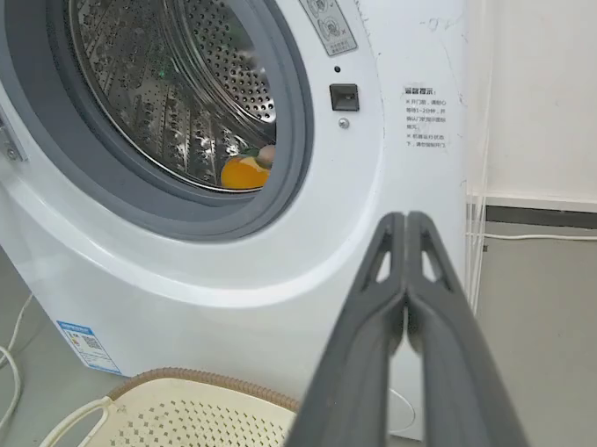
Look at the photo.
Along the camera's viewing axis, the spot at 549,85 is 694 millimetres out.
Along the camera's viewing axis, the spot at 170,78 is 651 millimetres out.
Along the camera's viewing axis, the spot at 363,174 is 368 millimetres out.
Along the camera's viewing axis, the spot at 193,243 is 524 millimetres out.
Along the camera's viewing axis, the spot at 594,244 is 775 millimetres out.
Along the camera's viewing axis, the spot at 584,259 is 754 millimetres out.
